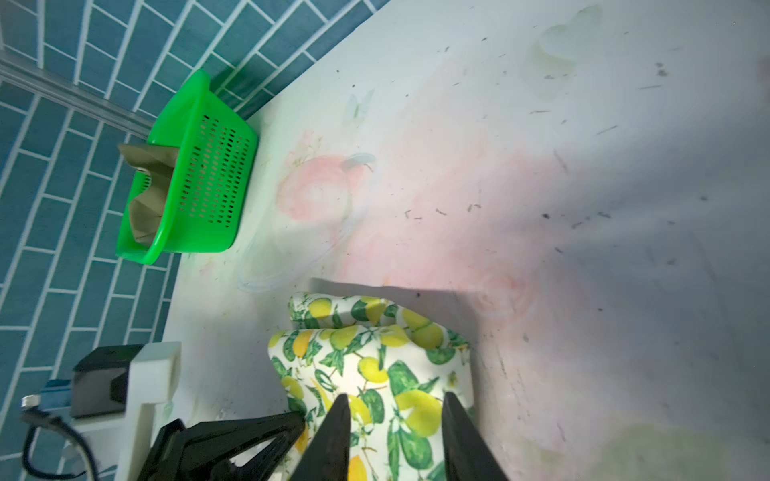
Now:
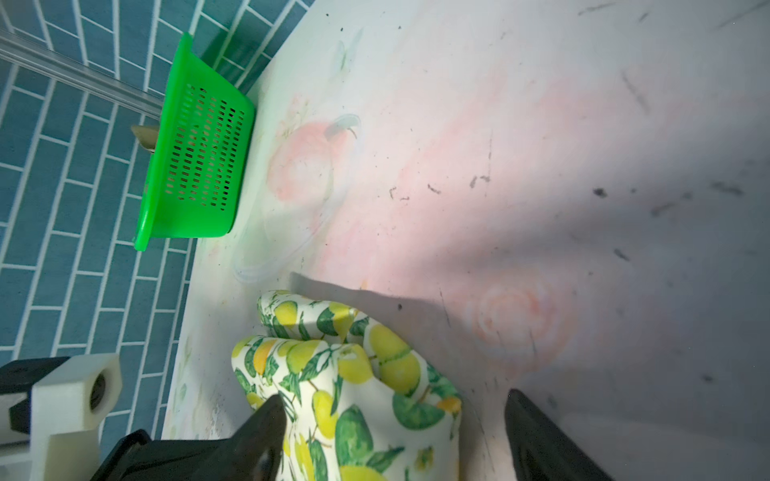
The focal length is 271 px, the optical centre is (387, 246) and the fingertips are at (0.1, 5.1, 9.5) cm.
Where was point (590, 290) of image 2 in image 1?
[544, 271]
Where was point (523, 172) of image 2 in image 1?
[502, 203]
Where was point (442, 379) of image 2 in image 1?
[458, 337]
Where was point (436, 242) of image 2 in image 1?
[445, 248]
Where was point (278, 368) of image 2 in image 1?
[321, 348]
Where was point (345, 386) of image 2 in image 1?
[389, 350]
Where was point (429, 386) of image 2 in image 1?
[450, 342]
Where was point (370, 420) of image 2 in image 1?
[412, 367]
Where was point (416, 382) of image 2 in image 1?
[441, 341]
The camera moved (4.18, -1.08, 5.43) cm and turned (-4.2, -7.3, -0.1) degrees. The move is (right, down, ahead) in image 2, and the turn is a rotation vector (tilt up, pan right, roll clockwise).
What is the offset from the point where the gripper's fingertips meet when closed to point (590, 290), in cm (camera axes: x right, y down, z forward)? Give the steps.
In image 1: (544, 271)
Lens distortion: small
With the camera's turn undone = (544, 271) rotated by (4.2, 7.3, 0.1) degrees = (593, 253)
Shift in y = 253 − 290 = -37 px
Pixels from centre = 253 − 246 = 7 px
Depth = (focal length × move down − pixels from centre × move ahead) / shift = (271 × (-1.08) − 7 × 5.43) / (-37) = (-292.68 − 38.01) / (-37) = -330.69 / (-37) = 8.9 cm
Right of the camera ≈ 6.7 cm
Down from the camera ≈ 1.3 cm
From the fingertips = (right, down, depth) − fingertips = (6.7, 1.3, 8.9) − (0.1, 5.1, 9.5) = (6.6, -3.8, -0.6) cm
If I closed now, would that point be between the fingertips? no
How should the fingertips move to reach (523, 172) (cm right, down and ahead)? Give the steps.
In image 1: (502, 203)
Lens distortion: small
With the camera's turn undone = (502, 203) rotated by (4.2, 7.3, 0.1) degrees = (548, 179)
Shift in x = 548 − 523 = 25 px
Pixels from centre = 548 − 387 = 161 px
Depth = (focal length × move right − pixels from centre × move ahead) / shift = (271 × 4.18 − 161 × 5.43) / 25 = (1132.78 − 874.23) / 25 = 258.55 / 25 = 10.3 cm
Right of the camera ≈ 5.2 cm
Down from the camera ≈ -2.6 cm
From the fingertips = (right, down, depth) − fingertips = (5.2, -2.6, 10.3) − (0.1, 5.1, 9.5) = (5.1, -7.7, 0.8) cm
If I closed now, would that point be between the fingertips? no
